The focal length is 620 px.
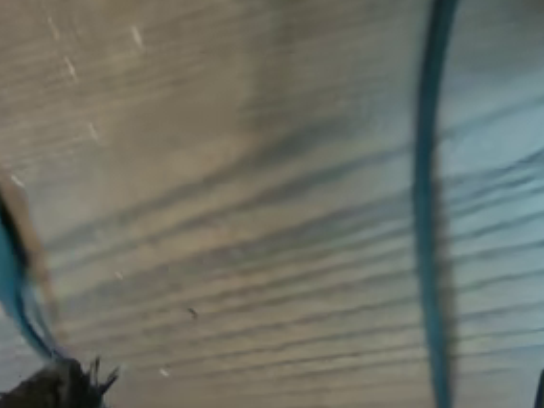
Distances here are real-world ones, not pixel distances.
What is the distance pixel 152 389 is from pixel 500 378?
0.123 meters

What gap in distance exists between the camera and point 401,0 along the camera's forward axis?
0.118m

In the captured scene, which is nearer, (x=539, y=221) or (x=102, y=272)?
(x=539, y=221)

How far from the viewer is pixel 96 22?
14.4cm

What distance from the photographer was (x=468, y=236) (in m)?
0.147

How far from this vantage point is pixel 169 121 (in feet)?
0.507

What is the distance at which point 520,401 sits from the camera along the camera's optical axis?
6.89 inches

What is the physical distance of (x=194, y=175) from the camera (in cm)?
16.3

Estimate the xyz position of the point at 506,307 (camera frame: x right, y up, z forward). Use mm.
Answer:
(60, -26, 156)

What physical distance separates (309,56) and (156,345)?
4.83 inches

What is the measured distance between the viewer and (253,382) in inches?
8.22

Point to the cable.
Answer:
(428,171)

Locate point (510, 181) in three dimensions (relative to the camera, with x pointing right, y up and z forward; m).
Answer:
(0.053, 0.005, 0.134)

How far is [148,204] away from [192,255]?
0.020m

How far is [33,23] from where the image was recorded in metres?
0.150

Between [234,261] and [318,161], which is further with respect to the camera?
[234,261]

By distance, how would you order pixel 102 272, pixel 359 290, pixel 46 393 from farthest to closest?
pixel 102 272
pixel 359 290
pixel 46 393

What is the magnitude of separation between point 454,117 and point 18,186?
0.127 meters
